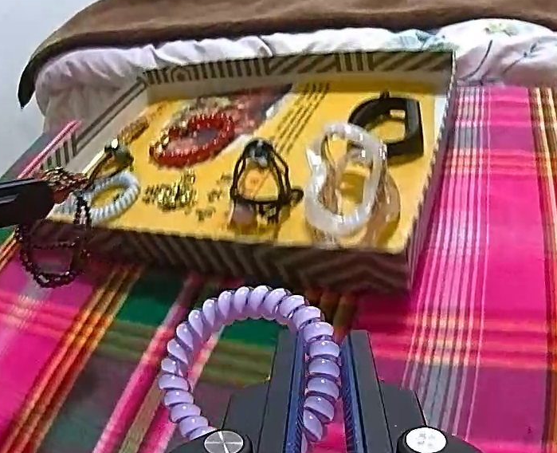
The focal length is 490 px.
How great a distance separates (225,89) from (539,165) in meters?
0.312

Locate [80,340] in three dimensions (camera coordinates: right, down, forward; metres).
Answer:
(-0.123, 0.070, 0.281)

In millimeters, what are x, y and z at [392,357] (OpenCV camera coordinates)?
(53, 62, 221)

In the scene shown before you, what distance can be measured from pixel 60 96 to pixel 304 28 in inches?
19.80

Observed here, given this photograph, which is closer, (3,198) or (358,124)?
(3,198)

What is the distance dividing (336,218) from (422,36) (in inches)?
17.70

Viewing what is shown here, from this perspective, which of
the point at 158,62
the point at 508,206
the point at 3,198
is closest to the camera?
the point at 3,198

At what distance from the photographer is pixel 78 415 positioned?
0.785 feet

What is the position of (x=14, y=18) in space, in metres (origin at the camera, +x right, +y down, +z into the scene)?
(-0.912, -0.697, 1.391)

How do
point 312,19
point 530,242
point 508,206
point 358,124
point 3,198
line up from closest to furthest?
1. point 3,198
2. point 530,242
3. point 508,206
4. point 358,124
5. point 312,19

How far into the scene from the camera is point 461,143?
32.8 cm

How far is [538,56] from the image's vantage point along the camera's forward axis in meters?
0.512

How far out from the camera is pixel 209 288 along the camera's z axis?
28.7cm

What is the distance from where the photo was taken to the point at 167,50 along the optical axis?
77.0 cm

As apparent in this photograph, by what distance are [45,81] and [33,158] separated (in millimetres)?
467

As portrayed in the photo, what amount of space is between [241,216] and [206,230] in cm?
2.8

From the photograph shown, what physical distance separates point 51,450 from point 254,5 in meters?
0.802

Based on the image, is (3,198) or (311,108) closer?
(3,198)

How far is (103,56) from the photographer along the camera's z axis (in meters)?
0.808

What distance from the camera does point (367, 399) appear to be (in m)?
0.092

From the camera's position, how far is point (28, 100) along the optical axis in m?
0.997

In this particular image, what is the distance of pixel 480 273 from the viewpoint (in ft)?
0.797

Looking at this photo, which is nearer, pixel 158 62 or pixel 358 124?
pixel 358 124
